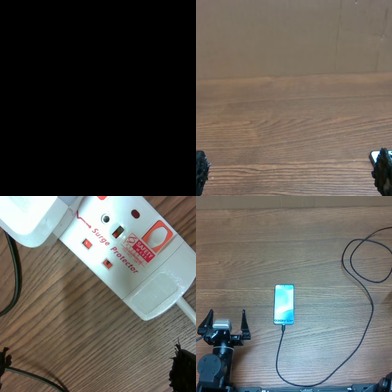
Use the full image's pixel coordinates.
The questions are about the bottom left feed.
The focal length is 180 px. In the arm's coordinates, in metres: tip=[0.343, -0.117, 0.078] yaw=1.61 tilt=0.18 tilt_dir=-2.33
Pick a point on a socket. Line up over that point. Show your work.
Socket: at (135, 251)
Spot straight below the gripper: (101, 303)
Gap right in the image ≈ 0.026 m
Gap up in the image ≈ 0.052 m
Image right, in the arm's axes = (cos(yaw), sin(yaw)) = (cos(1.61), sin(1.61)) = (-0.039, 0.999)
Image up, in the arm's axes = (-sin(yaw), cos(yaw)) = (-0.999, -0.039)
Move = gap right × image right + gap up × image up = 0.026 × (-0.039, 0.999) + 0.052 × (-0.999, -0.039) = (-0.053, 0.024) m
New position = tip + move = (0.343, -0.117) + (-0.053, 0.024) = (0.290, -0.093) m
Distance to move = √((-0.053)² + 0.024²) = 0.058 m
Lined up to begin with (within 0.02 m)? 0.058 ≥ 0.02, so no
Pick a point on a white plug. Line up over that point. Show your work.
White plug: at (28, 218)
Spot straight below the gripper: (101, 303)
Gap right in the image ≈ -0.041 m
Gap up in the image ≈ 0.073 m
Image right, in the arm's axes = (cos(yaw), sin(yaw)) = (cos(1.61), sin(1.61)) = (-0.039, 0.999)
Image up, in the arm's axes = (-sin(yaw), cos(yaw)) = (-0.999, -0.039)
Move = gap right × image right + gap up × image up = -0.041 × (-0.039, 0.999) + 0.073 × (-0.999, -0.039) = (-0.071, -0.044) m
New position = tip + move = (0.343, -0.117) + (-0.071, -0.044) = (0.272, -0.161) m
Distance to move = √((-0.071)² + (-0.044)²) = 0.084 m
Lined up to begin with (within 0.02 m)? 0.084 ≥ 0.02, so no
